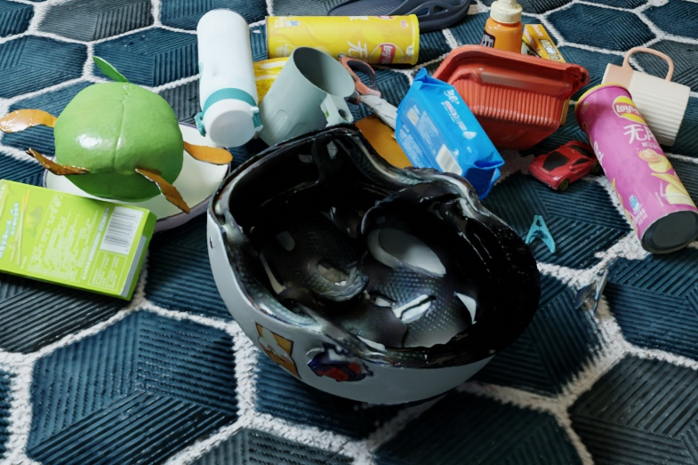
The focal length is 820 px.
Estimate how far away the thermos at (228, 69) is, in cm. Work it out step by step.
Edges: (213, 9), (232, 148)
True size parallel to the image plane ≈ 16.7 cm
Apparent size = √((232 - 213)² + (148 - 9)²) = 140 px
Distance from the camera = focal length · true size / apparent size = 820 · 16.7 / 140 = 97.8 cm
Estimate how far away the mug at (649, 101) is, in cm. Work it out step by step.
Edges: (607, 64), (676, 136)
True size parallel to the image plane ≈ 12.7 cm
Apparent size = √((676 - 607)² + (136 - 64)²) = 100 px
Distance from the camera = focal length · true size / apparent size = 820 · 12.7 / 100 = 104.1 cm
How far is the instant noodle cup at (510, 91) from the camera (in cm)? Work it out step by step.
Edges: (433, 74), (568, 101)
True size parallel to the image plane ≈ 16.2 cm
Apparent size = √((568 - 433)² + (101 - 74)²) = 138 px
Distance from the camera = focal length · true size / apparent size = 820 · 16.2 / 138 = 96.3 cm
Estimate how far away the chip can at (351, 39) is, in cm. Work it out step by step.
Edges: (266, 39), (419, 39)
True size parallel to the image plane ≈ 21.6 cm
Apparent size = 419 - 266 = 153 px
Distance from the camera = focal length · true size / apparent size = 820 · 21.6 / 153 = 115.8 cm
